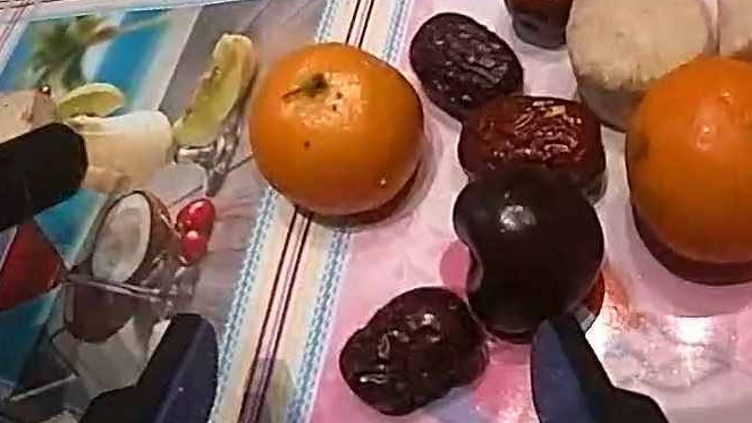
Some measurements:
Length of the straight line joining the wrinkled dark-red date at [413, 350] and the dark plum at [526, 243] (centimetres)? Format: JSON
Answer:
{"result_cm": 2.8}
the wrinkled dark-red date how wide
Measure in centimetres. Format: JSON
Answer:
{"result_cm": 2.7}
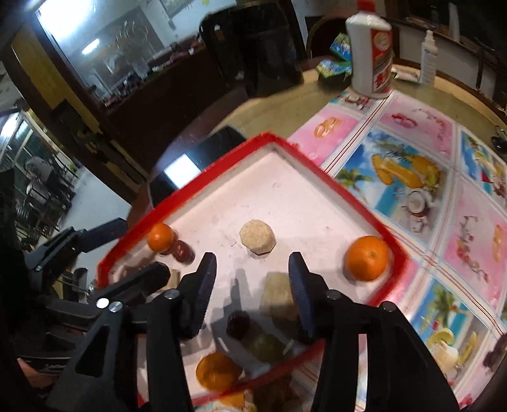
Length of the straight line joining the plum at [238, 323] and the red-rimmed white tray at [315, 170] (centimetres)? Format: JSON
Answer:
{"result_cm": 15.2}
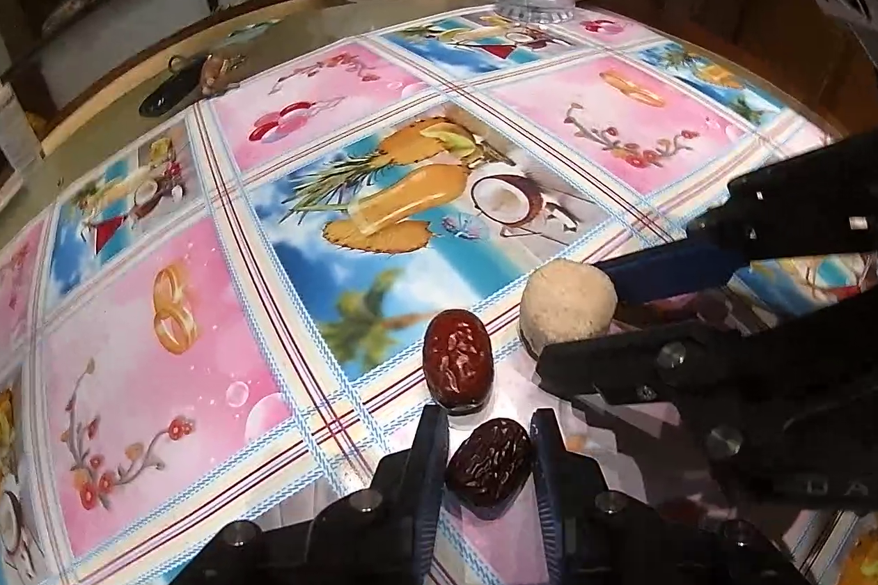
Length of the straight line joining the dark date at [489, 467] and the red date at [457, 361] (centimetres)? Format: JSON
Answer:
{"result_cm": 3.4}
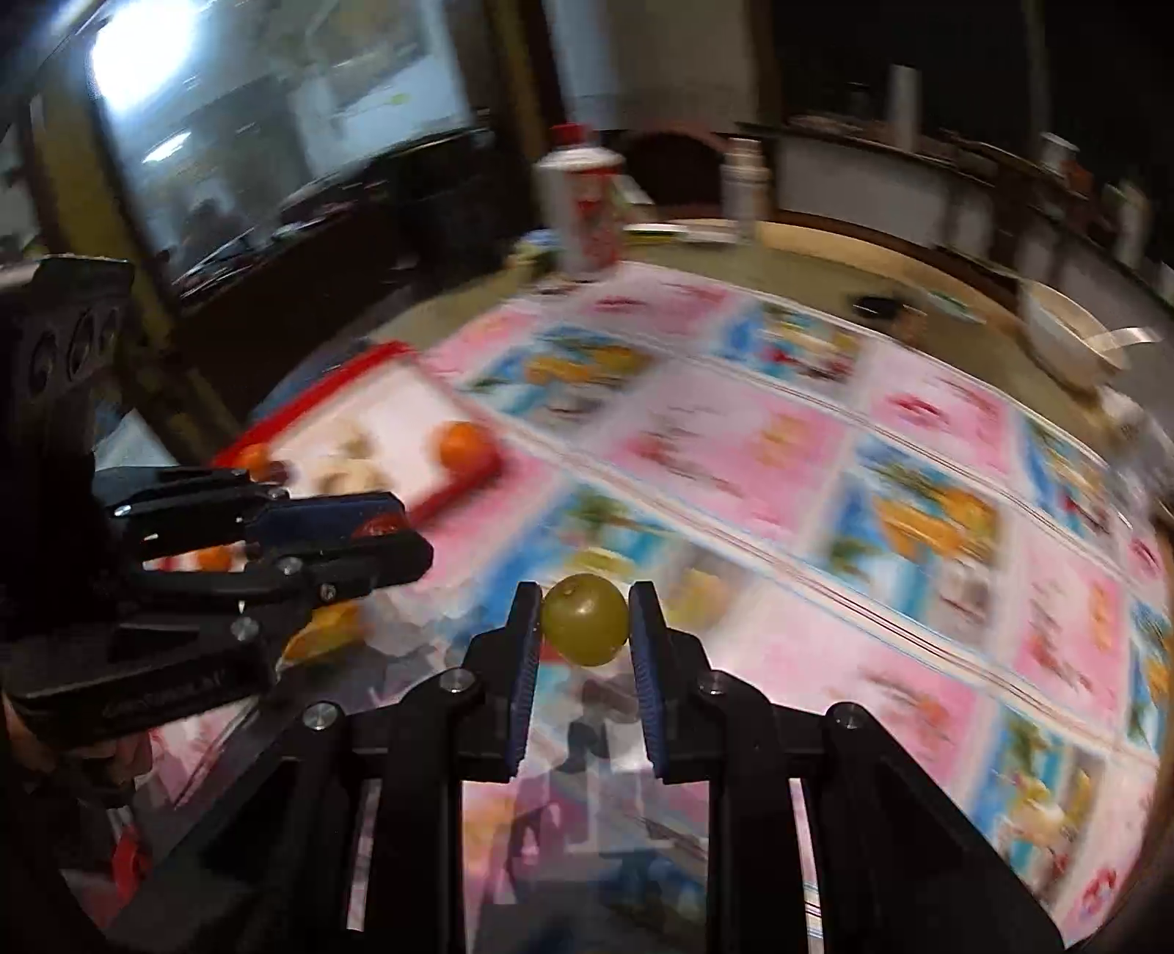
Length of the straight line joining the red-rimmed tray at [381, 412] and the green grape at [585, 621] (centimetres)? Format: JSON
Answer:
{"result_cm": 32.2}
